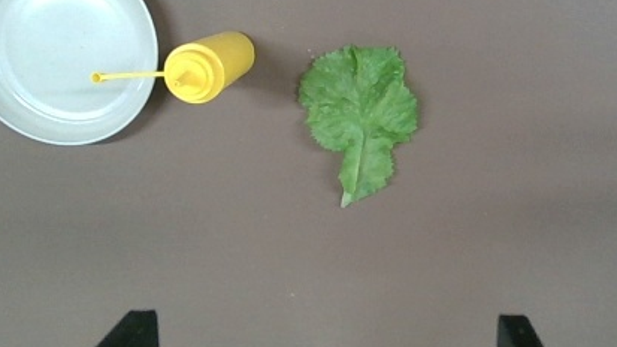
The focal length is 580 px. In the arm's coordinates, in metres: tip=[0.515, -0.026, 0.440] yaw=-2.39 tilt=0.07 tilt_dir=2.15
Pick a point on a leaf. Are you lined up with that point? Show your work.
Leaf: at (359, 103)
Spot straight below the gripper: (361, 97)
Offset right in the image ≈ -0.002 m
Offset up in the image ≈ -0.006 m
Image right, in the arm's axes = (cos(yaw), sin(yaw)) = (cos(-2.39), sin(-2.39)) = (-0.731, -0.683)
Image up, in the arm's axes = (-sin(yaw), cos(yaw)) = (0.683, -0.731)
Move = offset right * image right + offset up * image up = -0.002 * (-0.731, -0.683) + (-0.006) * (0.683, -0.731) = (-0.003, 0.006) m
New position = tip + move = (0.515, -0.026) + (-0.003, 0.006) = (0.512, -0.020) m
Length of the move = sqrt((-0.003)^2 + 0.006^2) = 0.007 m
Lined up (within 0.02 m)? 0.007 < 0.02, so yes
